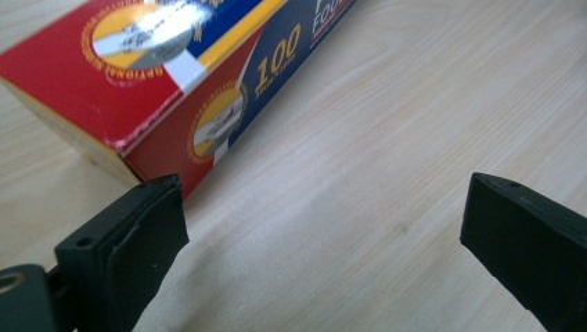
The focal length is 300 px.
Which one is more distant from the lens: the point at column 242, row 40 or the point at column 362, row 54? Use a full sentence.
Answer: Between the point at column 242, row 40 and the point at column 362, row 54, the greater distance from the camera belongs to the point at column 362, row 54.
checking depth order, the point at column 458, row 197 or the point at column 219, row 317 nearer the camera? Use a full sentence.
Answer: Out of the point at column 458, row 197 and the point at column 219, row 317, closest to the camera is the point at column 219, row 317.
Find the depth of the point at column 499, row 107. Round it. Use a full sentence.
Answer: Seen from the camera, the point at column 499, row 107 lies at a depth of 0.18 meters.
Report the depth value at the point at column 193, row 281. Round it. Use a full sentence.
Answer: Relative to the camera, the point at column 193, row 281 sits at a depth of 0.11 meters.
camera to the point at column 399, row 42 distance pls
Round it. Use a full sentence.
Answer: Seen from the camera, the point at column 399, row 42 lies at a depth of 0.19 meters.
